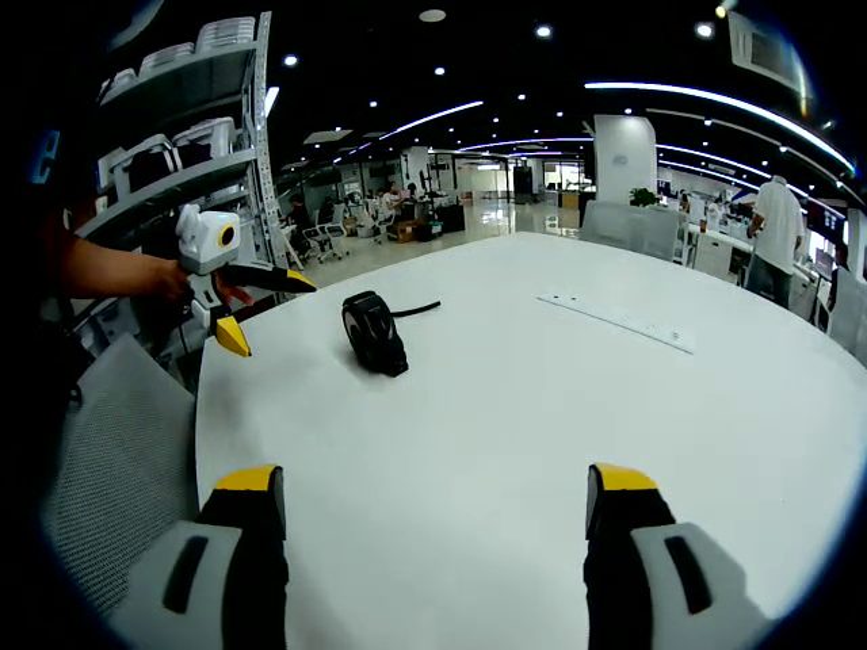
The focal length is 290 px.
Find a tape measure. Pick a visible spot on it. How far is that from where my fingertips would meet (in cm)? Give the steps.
Where the fingertips would meet: at (447, 466), depth: about 12.5 cm
Tape measure: at (375, 332), depth: about 32.6 cm
Ahead = object depth - fingertip depth = 32.6 - 12.5 = 20.1 cm
Right of the fingertips: about -7.7 cm
Down from the fingertips: about -6.5 cm
Straight-line distance = sqrt(ahead^2 + right^2 + down^2) = sqrt(20.1^2 + (-7.7)^2 + (-6.5)^2) = 22.5 cm
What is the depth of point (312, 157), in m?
4.967
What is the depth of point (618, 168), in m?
3.934
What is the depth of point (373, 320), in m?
0.324
